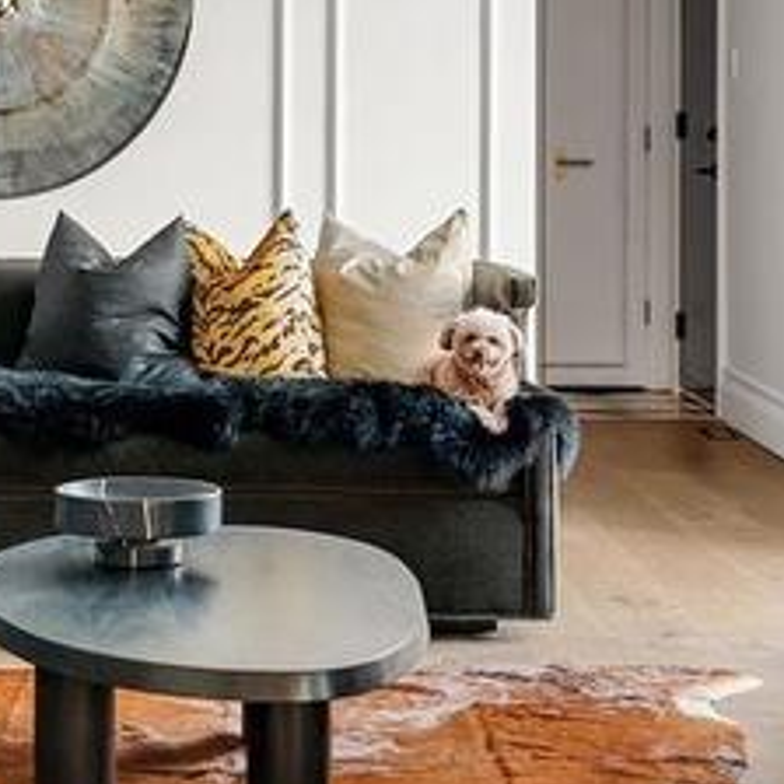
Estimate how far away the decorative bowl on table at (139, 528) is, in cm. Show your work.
Edges: (54, 522), (222, 522)
Physical span ≈ 28.2 cm
Span in the image = 222 - 54 = 168 px
Focal length ≈ 2270 px
Distance from the camera = focal length · physical span / span in the image = 2270 · 28.2 / 168 = 381.0 cm
